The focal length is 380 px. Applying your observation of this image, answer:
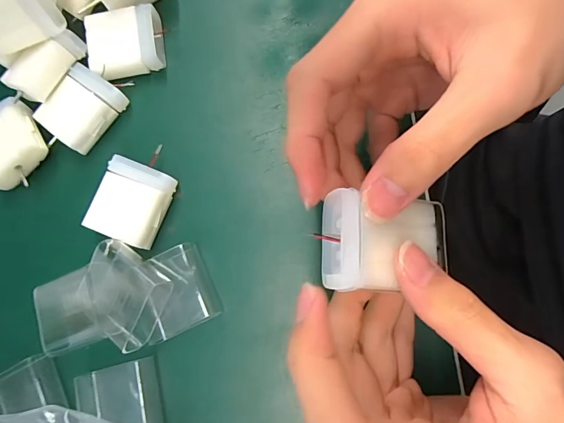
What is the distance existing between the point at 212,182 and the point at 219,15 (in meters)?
0.122

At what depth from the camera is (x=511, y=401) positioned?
0.452 feet

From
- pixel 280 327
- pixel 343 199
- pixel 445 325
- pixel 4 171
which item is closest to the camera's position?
pixel 445 325

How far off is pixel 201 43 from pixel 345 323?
21.1 centimetres

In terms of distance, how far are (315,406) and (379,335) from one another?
0.070 meters

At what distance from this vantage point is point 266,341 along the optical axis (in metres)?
0.220

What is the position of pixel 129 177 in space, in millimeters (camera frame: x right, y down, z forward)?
(-91, -20, 231)

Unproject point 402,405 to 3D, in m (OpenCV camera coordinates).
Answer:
(0.049, 0.079, 0.156)

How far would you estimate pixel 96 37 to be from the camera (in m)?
0.253

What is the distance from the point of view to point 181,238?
0.237m

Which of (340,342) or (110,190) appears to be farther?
(110,190)

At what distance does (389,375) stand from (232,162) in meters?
0.148

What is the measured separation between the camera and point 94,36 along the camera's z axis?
253 mm

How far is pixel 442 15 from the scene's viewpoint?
0.479ft

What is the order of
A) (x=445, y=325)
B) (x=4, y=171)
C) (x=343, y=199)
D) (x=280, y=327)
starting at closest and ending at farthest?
(x=445, y=325)
(x=343, y=199)
(x=280, y=327)
(x=4, y=171)

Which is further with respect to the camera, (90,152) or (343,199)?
(90,152)

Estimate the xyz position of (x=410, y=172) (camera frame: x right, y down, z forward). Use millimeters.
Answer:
(48, -15, 145)

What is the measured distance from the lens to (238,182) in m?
0.239

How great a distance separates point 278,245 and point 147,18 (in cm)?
17.4

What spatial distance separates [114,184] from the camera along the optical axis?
232mm

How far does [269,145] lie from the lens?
0.790 feet

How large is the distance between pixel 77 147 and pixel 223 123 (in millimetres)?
95

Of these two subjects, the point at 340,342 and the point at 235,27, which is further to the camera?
the point at 235,27
